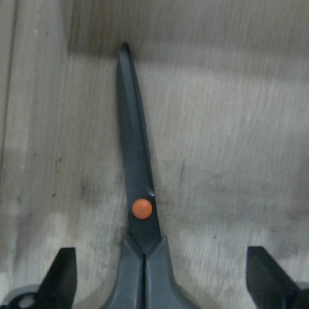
I want to know the distance between the gripper fingertips and the scissors seen at 136,170. A rough figure will do.
Answer: Approx. 0.06 m
